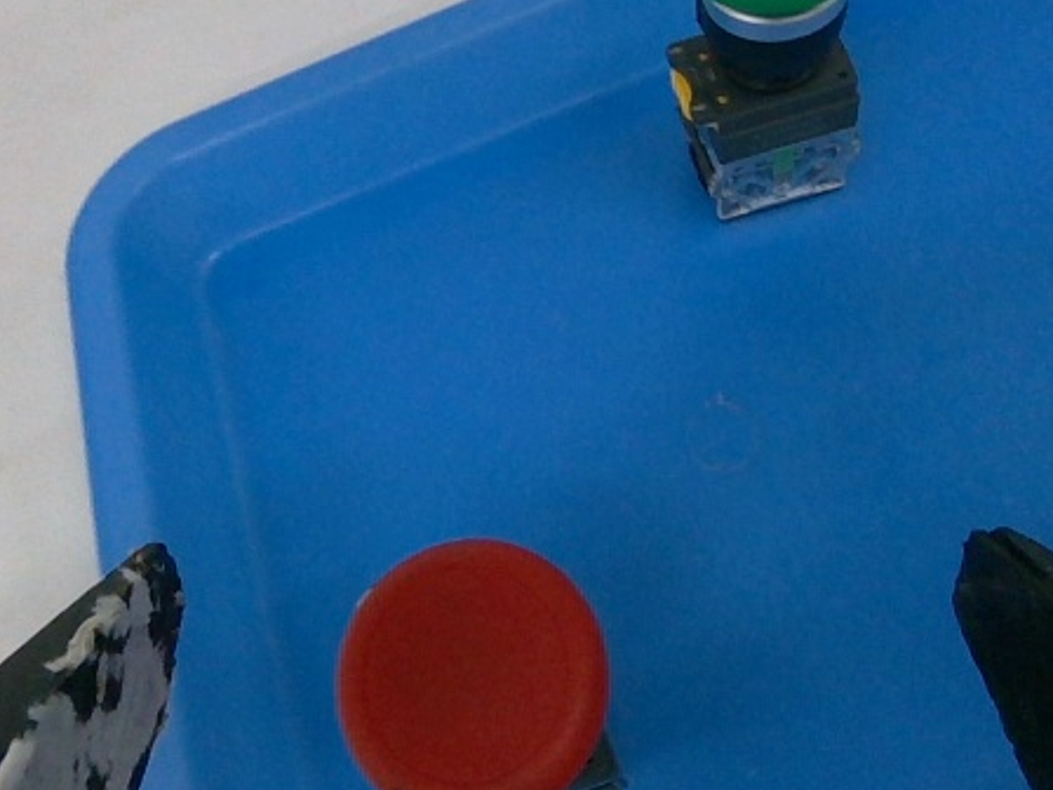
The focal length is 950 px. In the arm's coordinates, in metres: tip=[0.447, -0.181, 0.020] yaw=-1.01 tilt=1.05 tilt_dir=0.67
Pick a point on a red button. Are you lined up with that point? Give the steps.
Red button: at (475, 664)
Where the gripper would land, going straight down: (606, 637)
Gap right in the picture: about -0.018 m
Gap up in the picture: about -0.003 m
Picture right, in the arm's axes = (cos(yaw), sin(yaw)) = (cos(-1.01), sin(-1.01)) = (0.532, -0.847)
Picture up, in the arm's axes = (-sin(yaw), cos(yaw)) = (0.847, 0.532)
Move = gap right * picture right + gap up * picture up = -0.018 * (0.532, -0.847) + (-0.003) * (0.847, 0.532) = (-0.012, 0.014) m
Goal = tip + move = (0.447, -0.181) + (-0.012, 0.014) = (0.435, -0.167) m
Length of the move = sqrt((-0.012)^2 + 0.014^2) = 0.018 m
Lined up (within 0.02 m)? 0.018 < 0.02, so yes
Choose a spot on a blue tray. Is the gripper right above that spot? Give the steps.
Blue tray: at (421, 295)
Where the gripper would land, going straight down: (606, 637)
Gap right in the picture: about -0.048 m
Gap up in the picture: about 0.107 m
Picture right, in the arm's axes = (cos(yaw), sin(yaw)) = (cos(-1.01), sin(-1.01)) = (0.532, -0.847)
Picture up, in the arm's axes = (-sin(yaw), cos(yaw)) = (0.847, 0.532)
Move = gap right * picture right + gap up * picture up = -0.048 * (0.532, -0.847) + 0.107 * (0.847, 0.532) = (0.065, 0.098) m
Goal = tip + move = (0.447, -0.181) + (0.065, 0.098) = (0.512, -0.083) m
Length of the move = sqrt(0.065^2 + 0.098^2) = 0.118 m
Lined up (within 0.02 m)? 0.118 >= 0.02, so no
